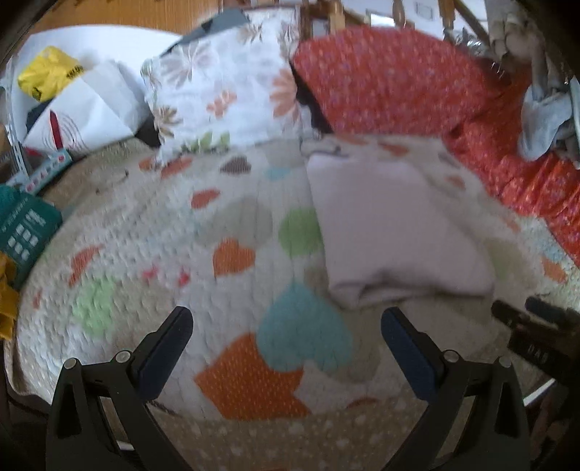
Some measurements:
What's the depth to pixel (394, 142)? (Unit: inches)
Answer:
20.3in
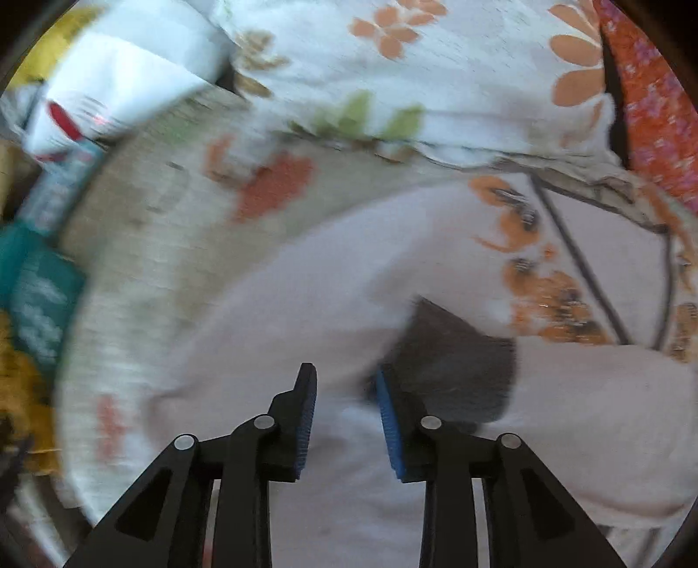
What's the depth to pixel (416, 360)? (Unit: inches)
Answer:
5.8in
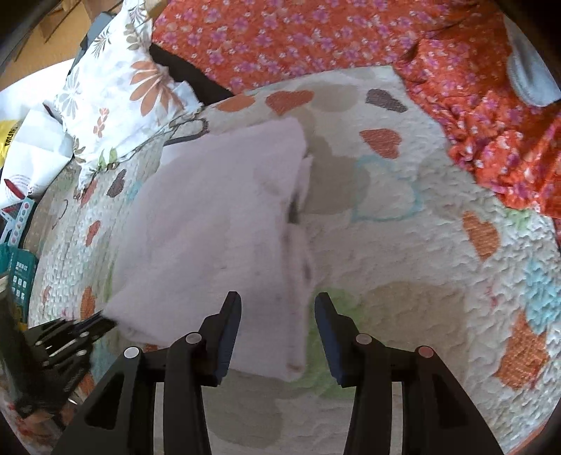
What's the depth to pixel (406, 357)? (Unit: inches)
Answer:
2.6in
